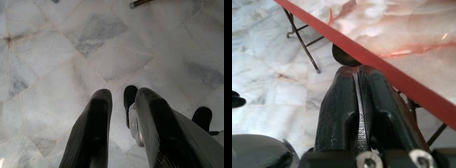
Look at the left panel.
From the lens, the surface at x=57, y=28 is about 70 cm away.
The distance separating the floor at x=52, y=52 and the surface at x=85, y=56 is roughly 17 cm.
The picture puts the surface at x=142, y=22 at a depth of 66 cm.
